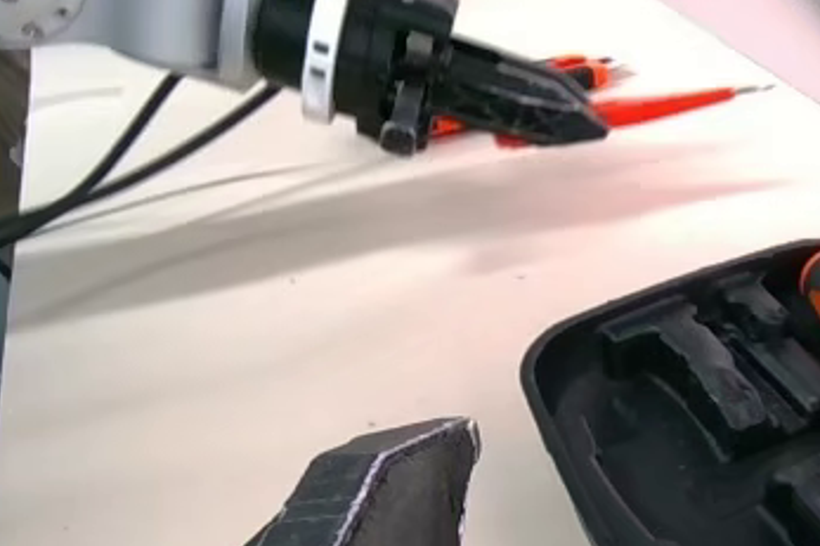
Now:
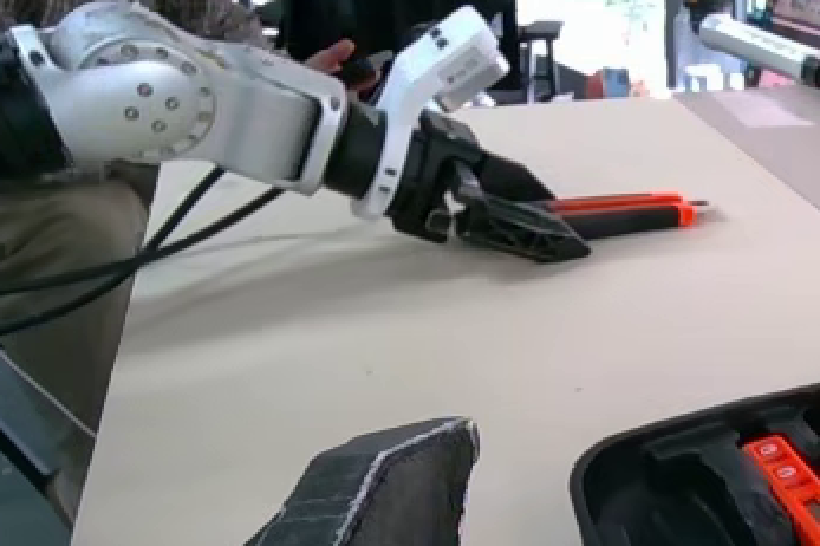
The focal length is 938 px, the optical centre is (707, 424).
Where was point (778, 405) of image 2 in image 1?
[736, 273]
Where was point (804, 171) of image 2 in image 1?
[739, 25]
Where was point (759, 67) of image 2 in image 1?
out of view
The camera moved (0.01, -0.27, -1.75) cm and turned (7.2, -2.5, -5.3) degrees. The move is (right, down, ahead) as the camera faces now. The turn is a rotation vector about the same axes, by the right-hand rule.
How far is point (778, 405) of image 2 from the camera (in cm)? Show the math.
Match in image 1: (736, 273)
Lens distortion: small
Without the rotation = (736, 273) rotated by (-7.2, 2.5, 5.3) degrees = (785, 397)
Disparity in y = 397 - 405 = -8 px, too small to triangulate
Estimated depth: about 34.8 cm
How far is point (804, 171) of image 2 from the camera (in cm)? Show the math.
Match in image 1: (739, 25)
Lens distortion: small
Without the rotation = (739, 25) rotated by (-7.2, 2.5, 5.3) degrees = (808, 163)
Disparity in y = 163 - 171 = -8 px, too small to triangulate
Estimated depth: about 67.0 cm
